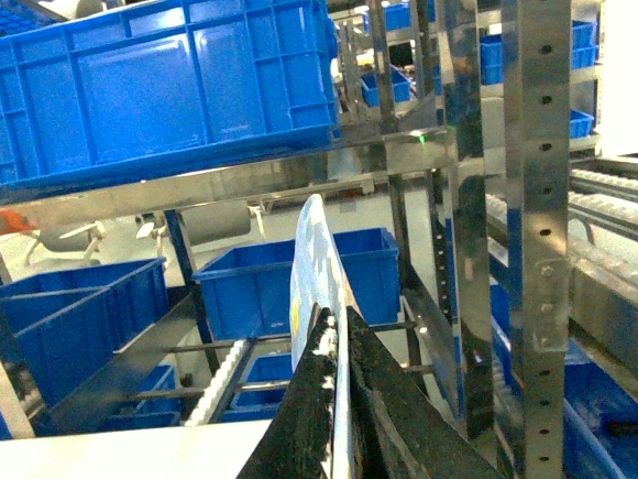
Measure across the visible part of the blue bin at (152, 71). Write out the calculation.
Physical size ≈ 18.9 cm
Opposite edges: (137, 5), (176, 173)
Apparent size = √((176 − 137)² + (173 − 5)²) = 172 px
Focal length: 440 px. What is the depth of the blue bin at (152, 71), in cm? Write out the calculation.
Depth = focal length × physical size / apparent size = 440 × 18.9 / 172 = 48.3 cm
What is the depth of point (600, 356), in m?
0.482
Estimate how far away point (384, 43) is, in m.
1.060
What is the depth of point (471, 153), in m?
0.465
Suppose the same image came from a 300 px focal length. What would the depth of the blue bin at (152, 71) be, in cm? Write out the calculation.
Depth = focal length × physical size / apparent size = 300 × 18.9 / 172 = 33.0 cm
